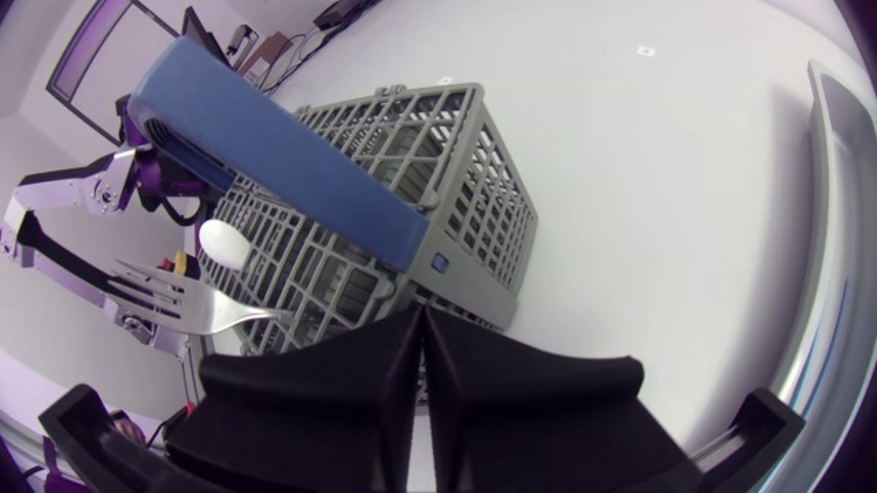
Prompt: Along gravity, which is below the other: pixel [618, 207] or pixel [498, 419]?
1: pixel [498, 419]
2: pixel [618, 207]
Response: 2: pixel [618, 207]

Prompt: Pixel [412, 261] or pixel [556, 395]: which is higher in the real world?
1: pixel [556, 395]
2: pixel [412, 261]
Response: 1: pixel [556, 395]

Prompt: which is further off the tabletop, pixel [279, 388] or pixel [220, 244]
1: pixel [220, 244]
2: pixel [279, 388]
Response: 2: pixel [279, 388]

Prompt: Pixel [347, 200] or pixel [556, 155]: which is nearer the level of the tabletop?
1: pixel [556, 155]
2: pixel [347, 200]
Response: 1: pixel [556, 155]

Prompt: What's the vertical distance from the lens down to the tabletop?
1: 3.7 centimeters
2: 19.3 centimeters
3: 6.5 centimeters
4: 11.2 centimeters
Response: 2: 19.3 centimeters

